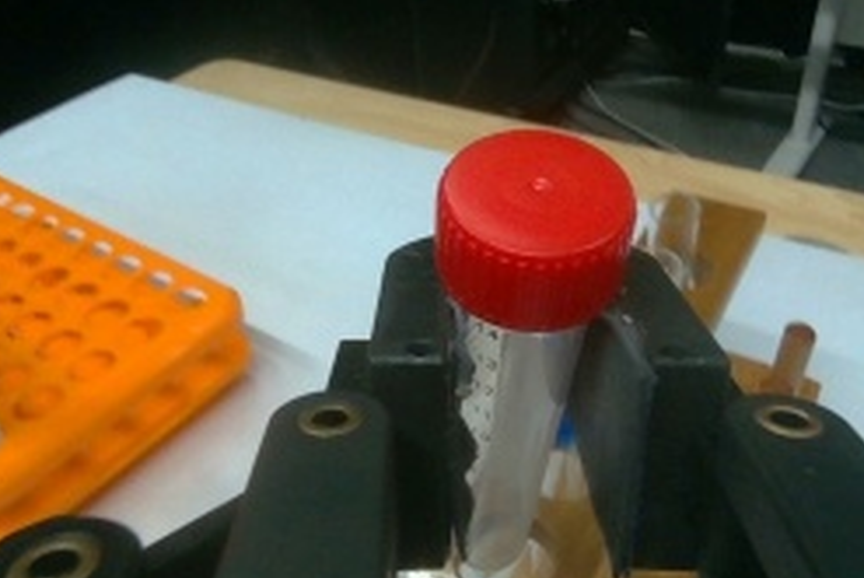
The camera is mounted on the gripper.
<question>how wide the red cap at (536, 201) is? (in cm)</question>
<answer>~1.7 cm</answer>
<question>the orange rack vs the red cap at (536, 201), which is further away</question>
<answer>the orange rack</answer>
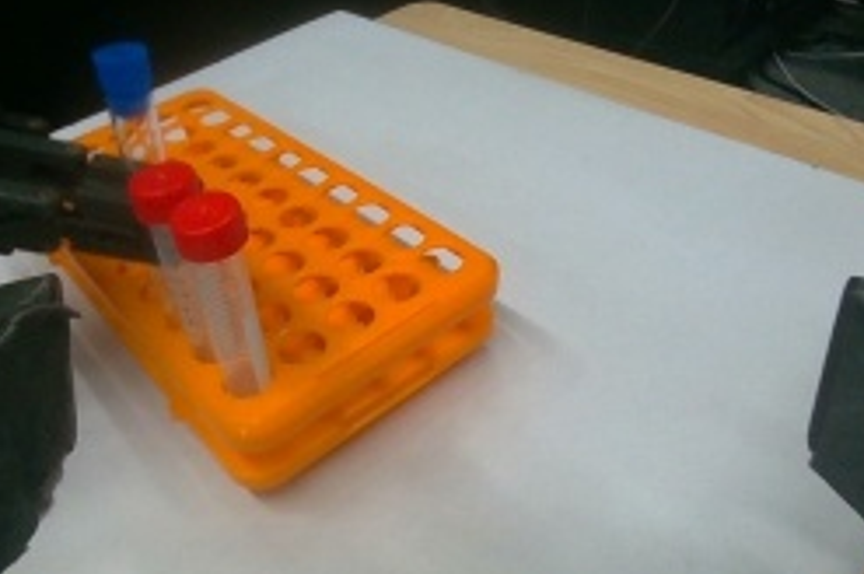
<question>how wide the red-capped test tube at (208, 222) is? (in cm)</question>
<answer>~1.6 cm</answer>
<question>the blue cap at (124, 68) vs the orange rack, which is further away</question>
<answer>the orange rack</answer>
